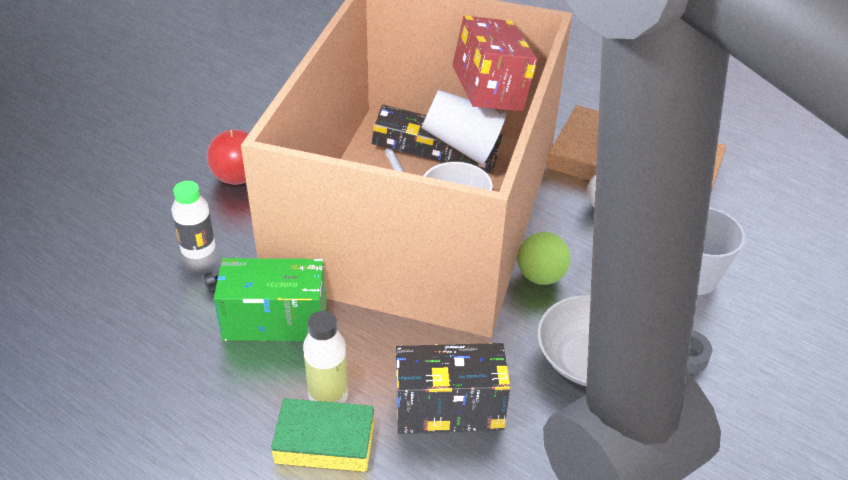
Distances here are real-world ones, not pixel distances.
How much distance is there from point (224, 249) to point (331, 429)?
34.2cm

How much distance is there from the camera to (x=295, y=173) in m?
1.016

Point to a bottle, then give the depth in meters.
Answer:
(325, 359), 0.963 meters

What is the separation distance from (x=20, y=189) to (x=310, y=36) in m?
0.554

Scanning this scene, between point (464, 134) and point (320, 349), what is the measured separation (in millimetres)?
405

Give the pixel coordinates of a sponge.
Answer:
[323,434]

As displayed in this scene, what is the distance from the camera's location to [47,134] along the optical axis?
4.505 feet

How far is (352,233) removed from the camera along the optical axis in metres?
1.054

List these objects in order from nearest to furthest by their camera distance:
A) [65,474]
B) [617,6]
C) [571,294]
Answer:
[617,6], [65,474], [571,294]

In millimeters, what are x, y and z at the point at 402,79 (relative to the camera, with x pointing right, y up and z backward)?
(-32, 240, -1373)

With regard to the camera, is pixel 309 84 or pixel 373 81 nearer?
pixel 309 84

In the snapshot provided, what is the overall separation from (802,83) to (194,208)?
837 millimetres

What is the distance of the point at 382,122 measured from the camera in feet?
4.294

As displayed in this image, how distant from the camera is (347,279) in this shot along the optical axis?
111.0 cm

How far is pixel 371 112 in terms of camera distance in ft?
4.679

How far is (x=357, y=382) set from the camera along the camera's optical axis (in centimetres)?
105.3

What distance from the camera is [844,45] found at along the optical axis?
16.83 inches

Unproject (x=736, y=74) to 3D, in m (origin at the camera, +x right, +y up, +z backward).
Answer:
(0.521, 0.276, -1.531)

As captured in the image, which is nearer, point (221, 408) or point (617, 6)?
point (617, 6)
